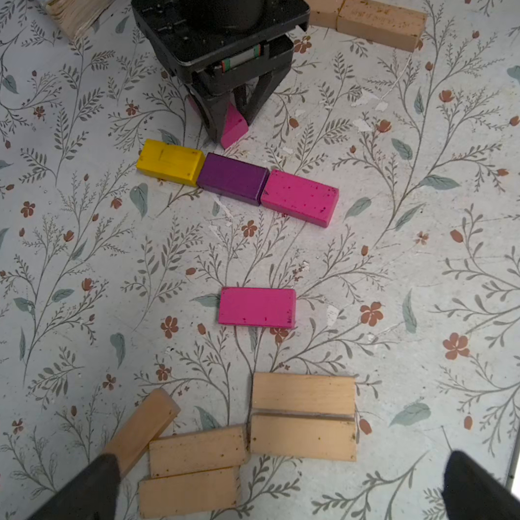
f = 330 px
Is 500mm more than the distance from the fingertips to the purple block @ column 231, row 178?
Yep
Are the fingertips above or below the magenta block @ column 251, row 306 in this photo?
In the photo, the fingertips are below the magenta block @ column 251, row 306.
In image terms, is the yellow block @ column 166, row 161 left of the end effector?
Yep
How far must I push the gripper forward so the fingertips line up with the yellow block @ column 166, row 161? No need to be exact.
About 10in.
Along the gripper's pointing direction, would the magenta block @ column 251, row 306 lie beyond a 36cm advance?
Nope
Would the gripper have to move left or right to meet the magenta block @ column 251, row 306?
Hmm, left.
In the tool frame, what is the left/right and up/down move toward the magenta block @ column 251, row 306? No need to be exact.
Move the gripper 1in to the left and 2in down.
